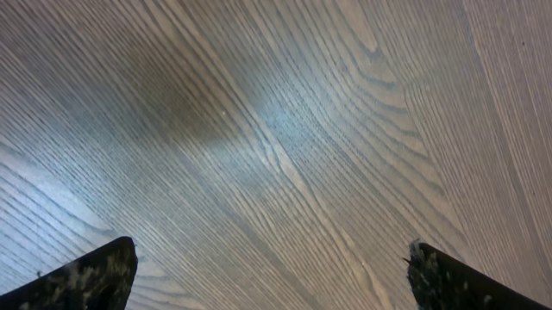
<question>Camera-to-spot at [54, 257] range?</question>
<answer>About 24 cm.</answer>
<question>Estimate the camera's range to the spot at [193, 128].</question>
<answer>I'd estimate 23 cm.</answer>
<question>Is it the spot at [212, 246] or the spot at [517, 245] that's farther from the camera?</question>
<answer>The spot at [517, 245] is the farther one.</answer>
